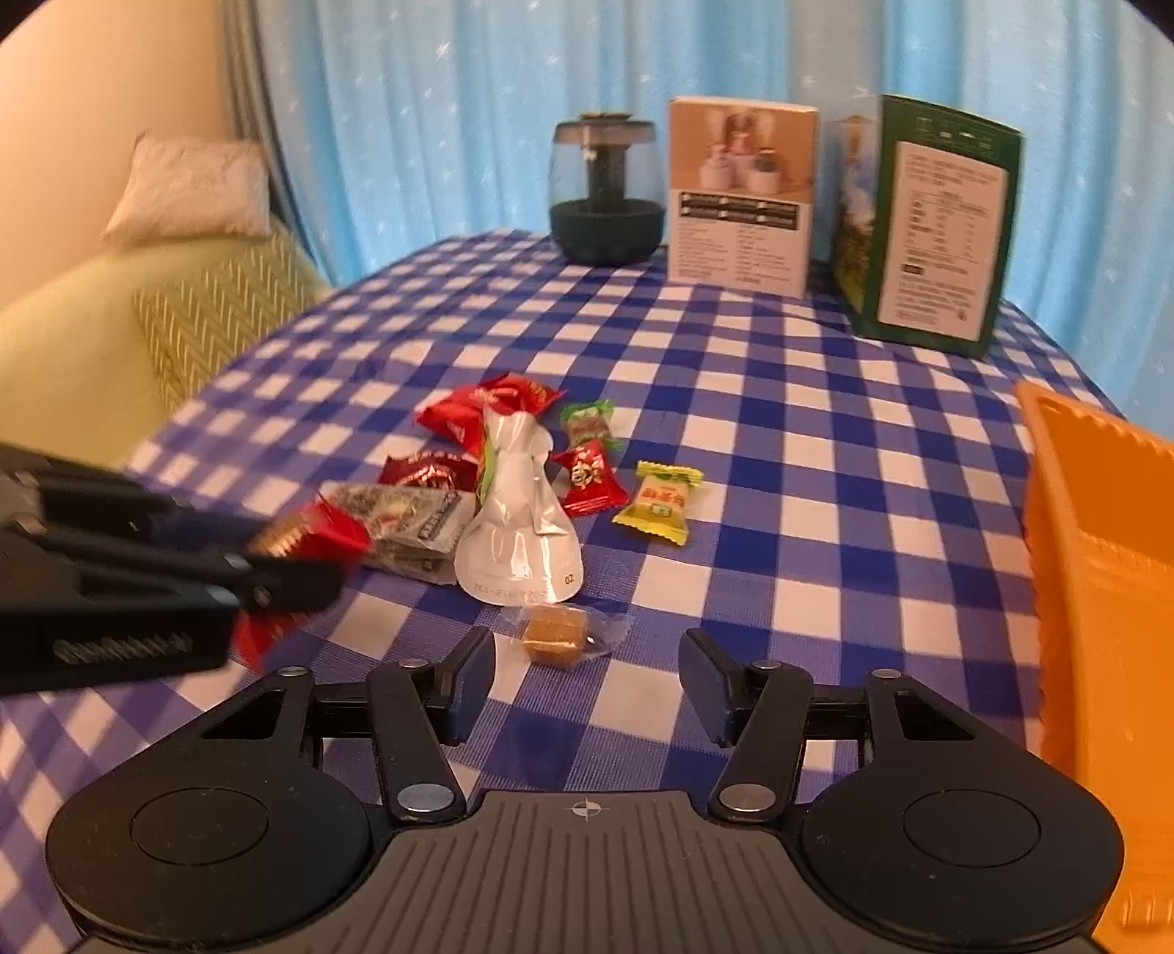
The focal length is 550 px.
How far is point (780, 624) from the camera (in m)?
0.200
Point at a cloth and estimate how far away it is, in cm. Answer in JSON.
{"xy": [858, 505], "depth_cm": 24.7}
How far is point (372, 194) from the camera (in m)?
1.041
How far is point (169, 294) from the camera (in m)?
0.853
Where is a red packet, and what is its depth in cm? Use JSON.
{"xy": [593, 492], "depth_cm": 25.1}
